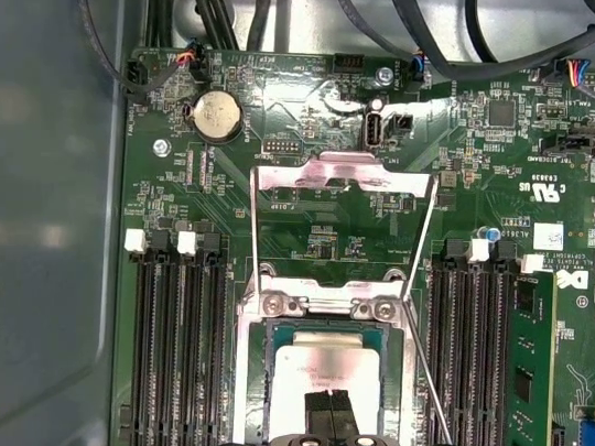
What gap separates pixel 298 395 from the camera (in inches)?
6.91

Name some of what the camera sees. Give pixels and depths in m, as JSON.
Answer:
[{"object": "motherboard socket", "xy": [245, 381], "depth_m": 0.182}, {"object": "cpu", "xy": [321, 361], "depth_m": 0.176}]

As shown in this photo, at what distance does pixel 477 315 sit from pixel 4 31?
7.46 inches

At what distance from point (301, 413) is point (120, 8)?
0.602ft

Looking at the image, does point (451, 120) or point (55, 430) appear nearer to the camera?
point (55, 430)

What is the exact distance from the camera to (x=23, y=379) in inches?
5.10

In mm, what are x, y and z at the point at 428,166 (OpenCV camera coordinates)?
(56, -24, 188)

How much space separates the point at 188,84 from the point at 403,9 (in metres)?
0.095

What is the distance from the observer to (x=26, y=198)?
0.129 meters

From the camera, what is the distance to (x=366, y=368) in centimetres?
17.6

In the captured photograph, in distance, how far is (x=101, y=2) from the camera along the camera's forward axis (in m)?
0.169

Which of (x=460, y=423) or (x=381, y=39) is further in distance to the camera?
(x=460, y=423)

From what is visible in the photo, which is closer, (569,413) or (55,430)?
(55,430)

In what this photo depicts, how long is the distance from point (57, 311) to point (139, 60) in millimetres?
107

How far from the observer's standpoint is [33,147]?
131 millimetres

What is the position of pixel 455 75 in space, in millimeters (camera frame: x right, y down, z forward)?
(64, -59, 176)

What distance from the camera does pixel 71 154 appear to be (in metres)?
0.153

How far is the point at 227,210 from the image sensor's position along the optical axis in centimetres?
18.8
